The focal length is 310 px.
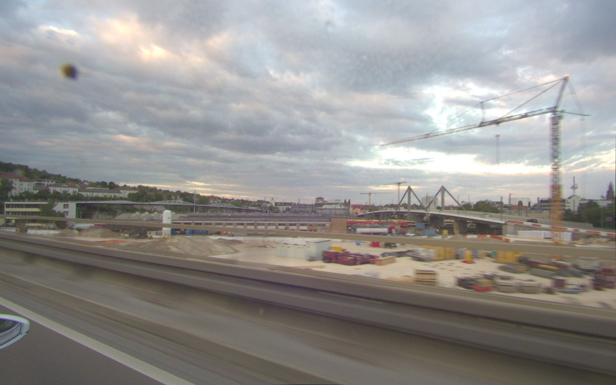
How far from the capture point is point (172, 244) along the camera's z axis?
60.8 m

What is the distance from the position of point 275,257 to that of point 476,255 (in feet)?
127

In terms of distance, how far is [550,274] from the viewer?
4133 cm

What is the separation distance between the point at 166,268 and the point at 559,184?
7098 centimetres

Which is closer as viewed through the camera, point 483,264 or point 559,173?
point 483,264

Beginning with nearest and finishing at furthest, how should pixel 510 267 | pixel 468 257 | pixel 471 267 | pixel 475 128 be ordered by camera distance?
pixel 510 267 < pixel 471 267 < pixel 468 257 < pixel 475 128

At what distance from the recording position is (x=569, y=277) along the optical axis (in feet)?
139

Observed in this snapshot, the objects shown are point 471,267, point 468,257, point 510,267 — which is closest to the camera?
point 510,267

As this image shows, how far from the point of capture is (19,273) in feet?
19.0

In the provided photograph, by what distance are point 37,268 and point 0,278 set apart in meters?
0.54

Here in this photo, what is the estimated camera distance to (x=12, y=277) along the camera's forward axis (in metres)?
5.78

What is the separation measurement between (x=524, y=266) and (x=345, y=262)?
26869mm

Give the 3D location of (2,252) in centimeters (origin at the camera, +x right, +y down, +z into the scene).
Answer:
(-764, 131, 787)

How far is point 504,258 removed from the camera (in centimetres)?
5267

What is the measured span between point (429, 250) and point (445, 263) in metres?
3.69

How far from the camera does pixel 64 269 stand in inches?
240

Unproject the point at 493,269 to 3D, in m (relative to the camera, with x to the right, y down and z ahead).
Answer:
(28.10, 10.28, 47.68)

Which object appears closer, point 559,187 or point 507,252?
point 507,252

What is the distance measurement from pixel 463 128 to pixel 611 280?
4990cm

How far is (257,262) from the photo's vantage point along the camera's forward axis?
58422mm

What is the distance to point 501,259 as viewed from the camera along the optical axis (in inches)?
2089

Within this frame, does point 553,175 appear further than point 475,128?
No

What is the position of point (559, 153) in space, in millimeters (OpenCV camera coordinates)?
(47404, -8109, 59504)
